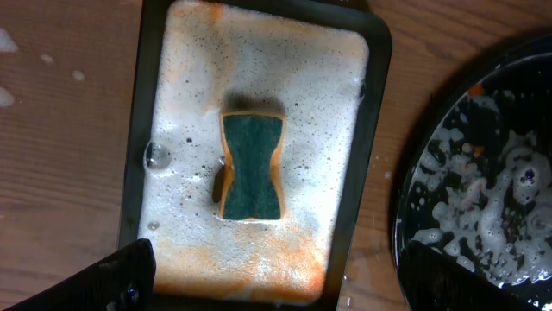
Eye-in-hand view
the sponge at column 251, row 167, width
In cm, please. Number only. 4.7
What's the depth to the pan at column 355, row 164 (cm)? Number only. 26.0
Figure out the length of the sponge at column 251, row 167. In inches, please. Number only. 3.5
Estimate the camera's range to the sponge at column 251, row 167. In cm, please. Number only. 22.7
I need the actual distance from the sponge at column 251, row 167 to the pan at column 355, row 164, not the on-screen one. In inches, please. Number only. 3.9
